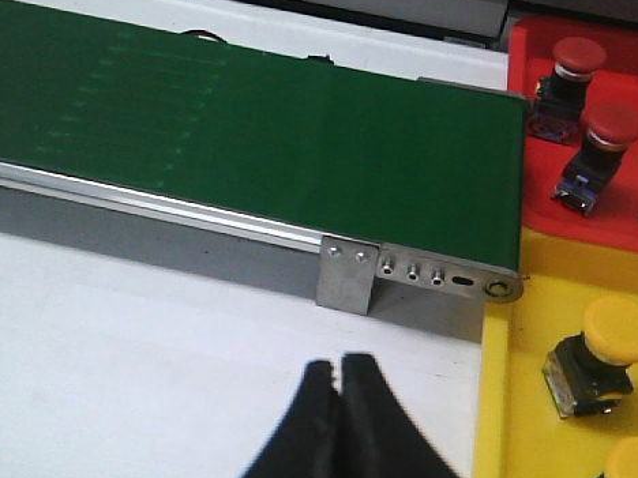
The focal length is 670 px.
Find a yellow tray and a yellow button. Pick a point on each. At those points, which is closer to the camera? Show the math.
Yellow tray: at (536, 459), depth ≈ 36.8 cm
Yellow button: at (620, 331), depth ≈ 33.4 cm
Comparison: 33.4 < 36.8
Answer: yellow button
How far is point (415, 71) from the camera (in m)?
0.585
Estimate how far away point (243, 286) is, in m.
0.430
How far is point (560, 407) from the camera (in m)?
0.380
